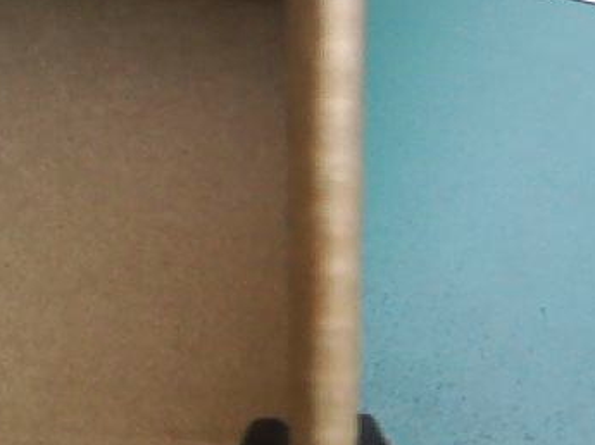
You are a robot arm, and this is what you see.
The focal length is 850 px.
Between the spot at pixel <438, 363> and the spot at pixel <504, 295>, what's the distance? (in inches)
2.1 inches
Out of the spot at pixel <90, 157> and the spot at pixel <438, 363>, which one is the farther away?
The spot at pixel <438, 363>
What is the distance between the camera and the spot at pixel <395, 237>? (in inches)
19.3 inches
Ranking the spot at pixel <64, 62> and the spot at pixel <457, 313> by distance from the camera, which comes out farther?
The spot at pixel <457, 313>
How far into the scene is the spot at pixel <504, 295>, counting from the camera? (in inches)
18.4 inches
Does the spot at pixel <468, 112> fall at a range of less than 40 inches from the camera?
Yes
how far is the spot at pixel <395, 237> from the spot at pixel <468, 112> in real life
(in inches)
3.9 inches
